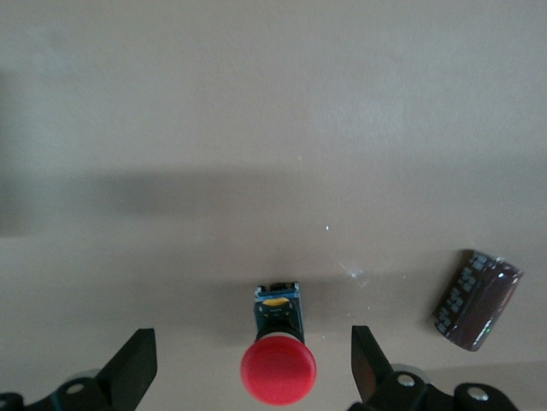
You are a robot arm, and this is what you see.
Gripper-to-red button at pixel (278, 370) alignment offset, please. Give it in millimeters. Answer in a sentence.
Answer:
For the TCP to aim directly at the red button at pixel (278, 370), the required in-plane correction is 11mm to the right and 19mm down.
